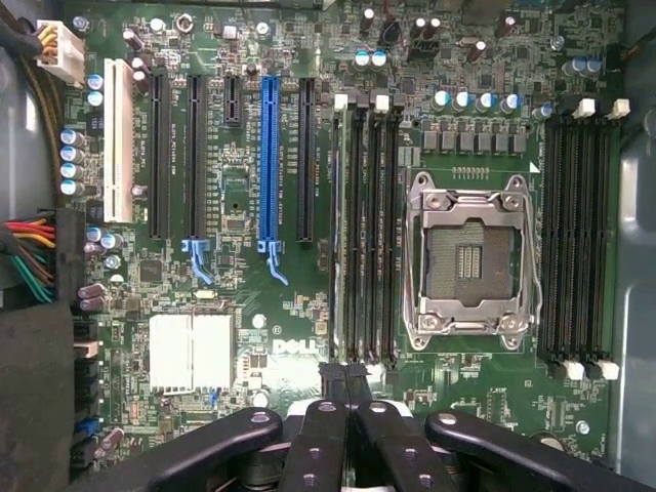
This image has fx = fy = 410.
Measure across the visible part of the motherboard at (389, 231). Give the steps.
Actual size ≈ 30.7 cm
Opposite edges: (87, 233), (615, 231)
Size in pixels = √((615 - 87)² + (233 - 231)²) = 528 px
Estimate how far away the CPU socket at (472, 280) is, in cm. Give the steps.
Actual size ≈ 8.4 cm
Opposite edges: (472, 191), (472, 334)
Size in pixels = 334 - 191 = 143 px
Depth = focal length · actual size / size in pixels = 410 · 8.4 / 143 = 24.1 cm
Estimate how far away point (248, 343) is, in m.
0.234
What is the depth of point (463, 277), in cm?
23.6
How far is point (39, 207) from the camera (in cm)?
21.4
